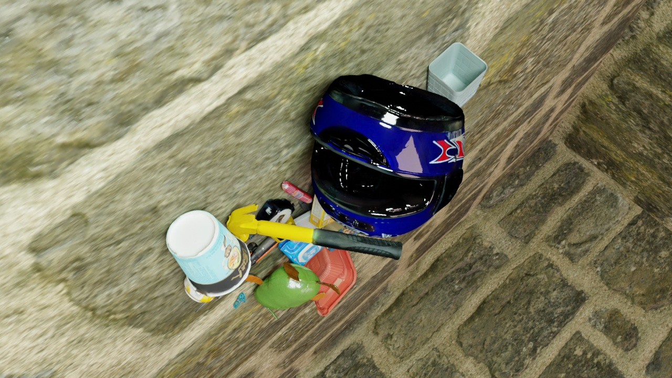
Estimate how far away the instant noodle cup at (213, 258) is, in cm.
74.1
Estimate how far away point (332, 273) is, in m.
1.21
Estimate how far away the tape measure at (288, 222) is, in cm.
96.0
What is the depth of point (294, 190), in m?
0.92
